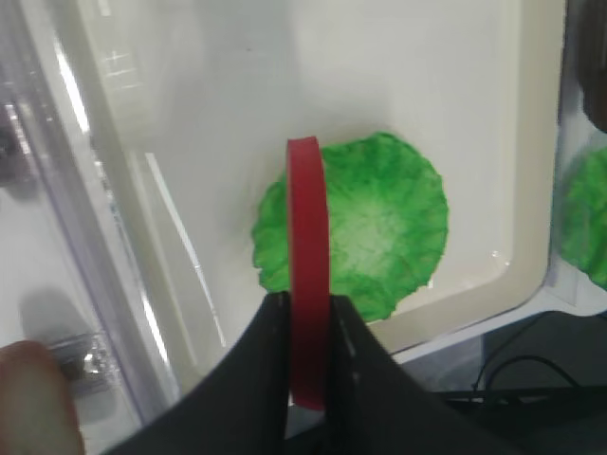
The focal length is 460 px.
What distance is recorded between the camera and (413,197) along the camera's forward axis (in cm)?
26.9

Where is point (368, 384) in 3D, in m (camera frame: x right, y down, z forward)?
(0.010, 0.029, 0.077)

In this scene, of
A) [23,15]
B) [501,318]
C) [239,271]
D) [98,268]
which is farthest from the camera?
[501,318]

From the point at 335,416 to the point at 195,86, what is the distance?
0.589 ft

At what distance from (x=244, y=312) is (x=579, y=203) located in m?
0.238

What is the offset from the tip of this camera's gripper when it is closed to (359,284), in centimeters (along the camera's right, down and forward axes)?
(3.2, 1.9, 16.0)

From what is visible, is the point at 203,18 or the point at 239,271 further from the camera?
the point at 239,271

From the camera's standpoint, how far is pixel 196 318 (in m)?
0.277

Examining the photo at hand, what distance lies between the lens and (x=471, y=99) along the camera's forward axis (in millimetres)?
277

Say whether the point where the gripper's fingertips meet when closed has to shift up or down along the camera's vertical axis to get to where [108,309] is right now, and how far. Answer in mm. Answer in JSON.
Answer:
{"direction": "down", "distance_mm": 29}

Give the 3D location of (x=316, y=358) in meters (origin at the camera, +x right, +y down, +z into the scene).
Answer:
(0.002, 0.032, 0.098)

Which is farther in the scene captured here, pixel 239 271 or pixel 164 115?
pixel 239 271

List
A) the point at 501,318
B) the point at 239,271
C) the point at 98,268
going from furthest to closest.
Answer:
the point at 501,318 → the point at 239,271 → the point at 98,268

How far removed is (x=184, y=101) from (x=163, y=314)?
12.0 centimetres

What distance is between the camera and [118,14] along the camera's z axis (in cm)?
21.2

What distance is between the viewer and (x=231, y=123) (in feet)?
0.795

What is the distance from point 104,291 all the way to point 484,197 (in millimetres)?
241

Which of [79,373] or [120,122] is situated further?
[79,373]

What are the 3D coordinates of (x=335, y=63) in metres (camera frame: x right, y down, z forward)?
(0.016, -0.076, 0.245)

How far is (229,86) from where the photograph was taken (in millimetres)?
235

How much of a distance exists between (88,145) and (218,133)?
0.062 m

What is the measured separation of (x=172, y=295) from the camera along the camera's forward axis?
266 millimetres

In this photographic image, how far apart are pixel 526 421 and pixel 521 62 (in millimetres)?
418

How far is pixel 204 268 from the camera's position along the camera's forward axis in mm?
267

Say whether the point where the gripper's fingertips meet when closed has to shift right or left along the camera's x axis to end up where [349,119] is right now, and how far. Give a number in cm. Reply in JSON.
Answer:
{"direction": "right", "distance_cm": 2.4}

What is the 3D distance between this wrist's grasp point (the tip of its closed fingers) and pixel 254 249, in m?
0.128

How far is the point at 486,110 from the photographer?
284 mm
